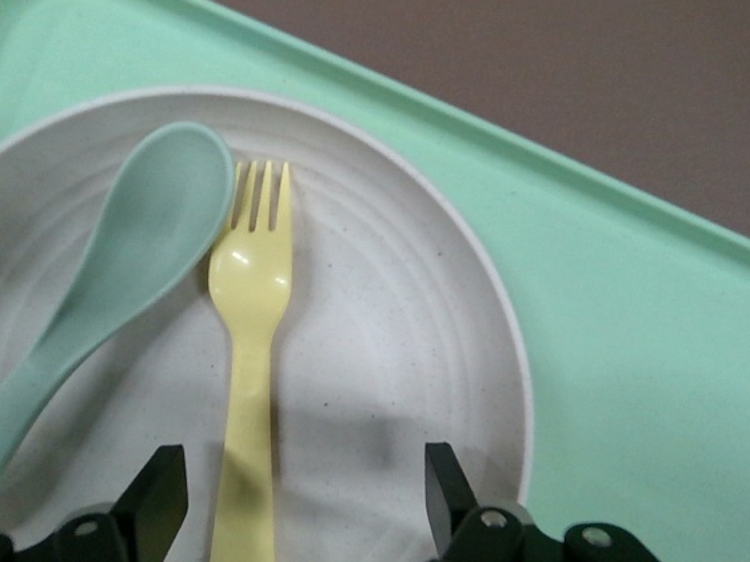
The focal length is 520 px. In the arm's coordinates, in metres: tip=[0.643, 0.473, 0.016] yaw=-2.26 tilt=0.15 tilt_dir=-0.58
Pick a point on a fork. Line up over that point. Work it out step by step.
Fork: pixel (250, 394)
Going straight down, the gripper lands at: (307, 454)
Error right in the picture ≈ -0.017 m
Error up in the picture ≈ 0.022 m
Picture right, in the arm's axes = (cos(yaw), sin(yaw)) = (cos(-2.26), sin(-2.26)) = (-0.636, -0.772)
Picture up, in the arm's axes = (-sin(yaw), cos(yaw)) = (0.772, -0.636)
Move = error right * picture right + error up * picture up = -0.017 * (-0.636, -0.772) + 0.022 * (0.772, -0.636) = (0.028, -0.001) m
New position = tip + move = (0.643, 0.473) + (0.028, -0.001) = (0.671, 0.472) m
Distance to move = sqrt(0.028^2 + (-0.001)^2) = 0.028 m
Already lined up (within 0.02 m)? 0.028 >= 0.02, so no
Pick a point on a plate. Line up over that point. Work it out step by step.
Plate: pixel (417, 354)
Going straight down, the gripper lands at: (307, 454)
Error right in the picture ≈ 0.037 m
Error up in the picture ≈ 0.033 m
Picture right, in the arm's axes = (cos(yaw), sin(yaw)) = (cos(-2.26), sin(-2.26)) = (-0.636, -0.772)
Picture up, in the arm's axes = (-sin(yaw), cos(yaw)) = (0.772, -0.636)
Move = error right * picture right + error up * picture up = 0.037 * (-0.636, -0.772) + 0.033 * (0.772, -0.636) = (0.002, -0.050) m
New position = tip + move = (0.643, 0.473) + (0.002, -0.050) = (0.645, 0.423) m
Distance to move = sqrt(0.002^2 + (-0.050)^2) = 0.050 m
Already lined up (within 0.02 m)? 0.050 >= 0.02, so no
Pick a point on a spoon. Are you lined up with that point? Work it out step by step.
Spoon: pixel (98, 314)
Going straight down, the gripper lands at: (307, 454)
Error right in the picture ≈ -0.059 m
Error up in the picture ≈ 0.048 m
Picture right, in the arm's axes = (cos(yaw), sin(yaw)) = (cos(-2.26), sin(-2.26)) = (-0.636, -0.772)
Picture up, in the arm's axes = (-sin(yaw), cos(yaw)) = (0.772, -0.636)
Move = error right * picture right + error up * picture up = -0.059 * (-0.636, -0.772) + 0.048 * (0.772, -0.636) = (0.075, 0.015) m
New position = tip + move = (0.643, 0.473) + (0.075, 0.015) = (0.718, 0.488) m
Distance to move = sqrt(0.075^2 + 0.015^2) = 0.076 m
Lined up (within 0.02 m)? 0.076 >= 0.02, so no
